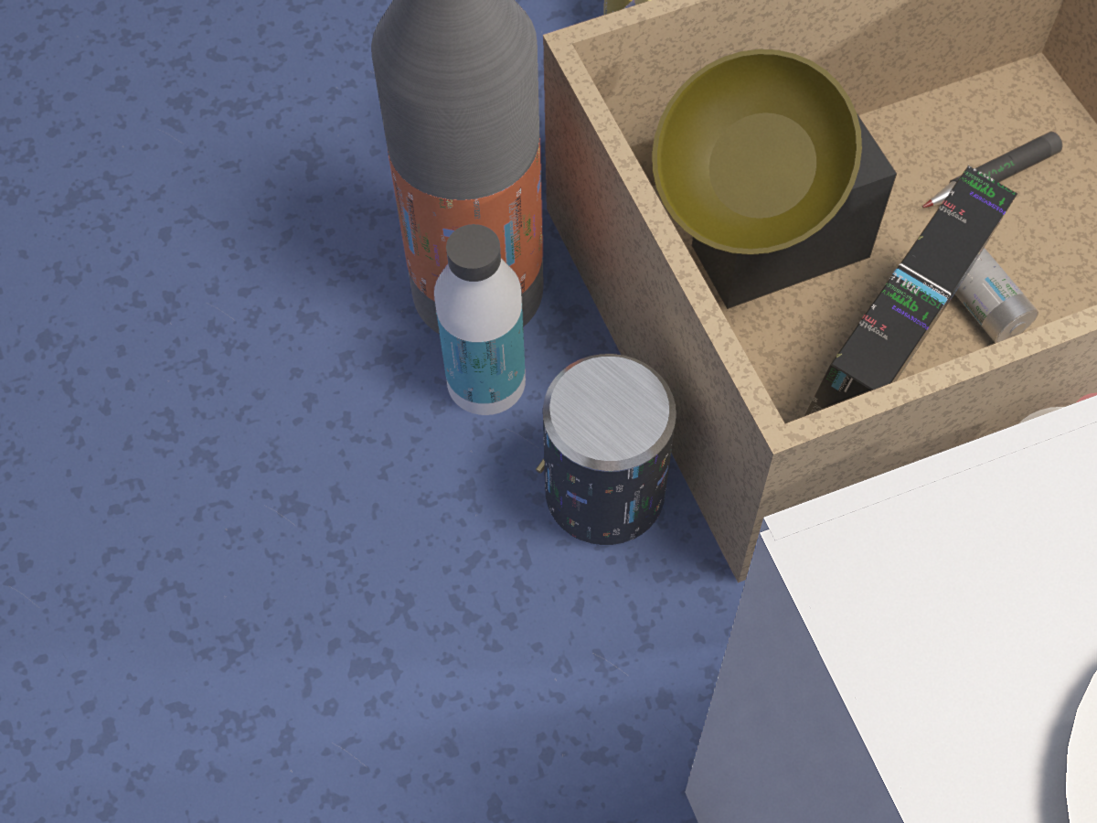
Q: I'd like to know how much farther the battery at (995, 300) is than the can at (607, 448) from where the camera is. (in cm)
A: 13.3
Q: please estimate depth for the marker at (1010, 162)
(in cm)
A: 99.2
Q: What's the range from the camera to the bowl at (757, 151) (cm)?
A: 87.9
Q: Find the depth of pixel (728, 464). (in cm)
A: 79.9
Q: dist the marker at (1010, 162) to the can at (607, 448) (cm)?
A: 39.9
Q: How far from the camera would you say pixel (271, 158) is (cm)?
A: 102.4
